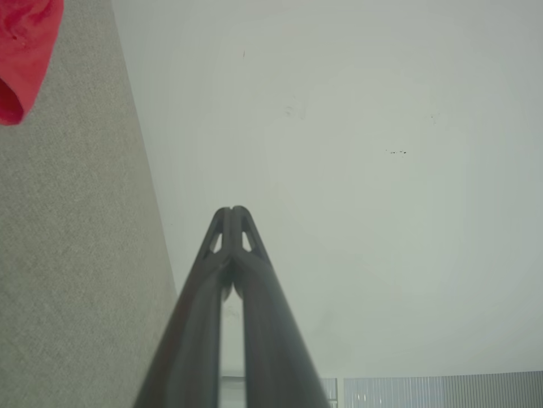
> Checking: how far is pixel (437, 229) from my camera right now? A rough figure will do.
80 centimeters
> What's the distance from my viewpoint to pixel (173, 239)? A rough figure will do.
74 centimeters
> What's the camera's distance to pixel (423, 283)? A rough figure will do.
93 centimeters
> Based on this photo, what's the distance between pixel (423, 283) and pixel (503, 240)? A rough figure will do.
25 centimeters
> How much distance separates the camera from pixel (382, 206)? A rough figure will do.
74 centimeters
> Measured from the camera, is pixel (451, 112) farther than pixel (463, 184)? Return a boolean.
false
> Work out how far pixel (463, 184) is from pixel (437, 229). A rough figure will do.
14 centimeters
